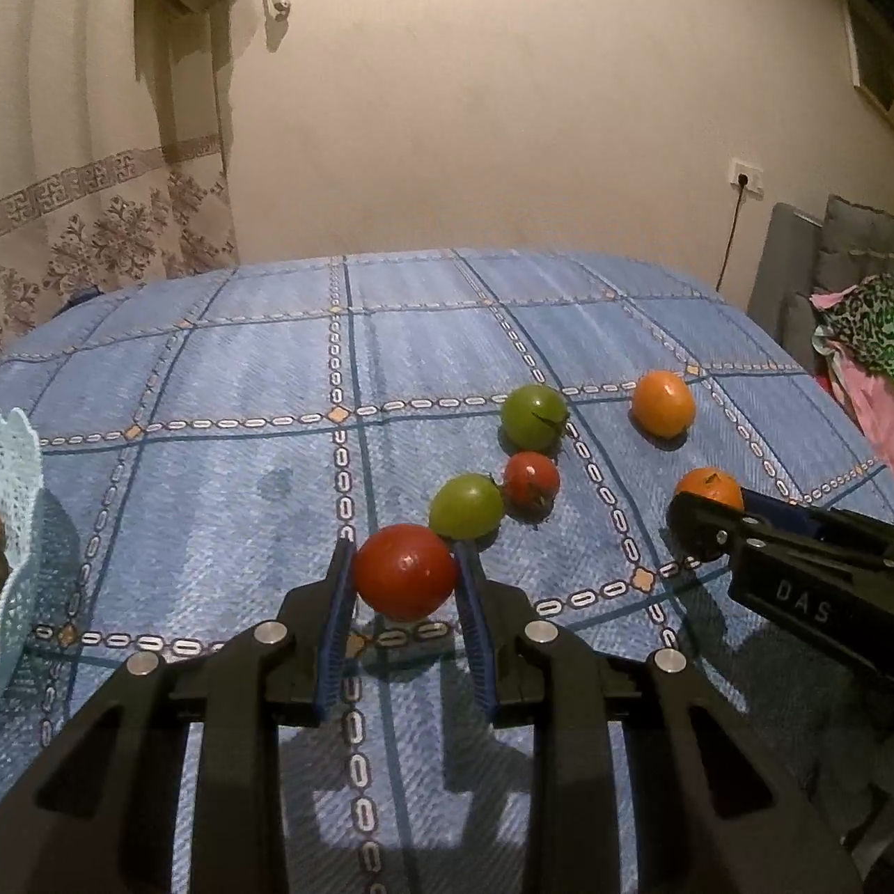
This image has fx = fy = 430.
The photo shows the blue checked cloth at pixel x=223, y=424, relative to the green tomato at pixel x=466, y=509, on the left.
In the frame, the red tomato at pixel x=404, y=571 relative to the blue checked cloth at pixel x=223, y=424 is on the right.
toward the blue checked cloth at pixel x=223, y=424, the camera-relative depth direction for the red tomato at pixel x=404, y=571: farther
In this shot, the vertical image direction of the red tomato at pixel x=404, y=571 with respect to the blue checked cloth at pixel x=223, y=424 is down.
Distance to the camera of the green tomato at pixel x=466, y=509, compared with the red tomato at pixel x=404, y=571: farther.
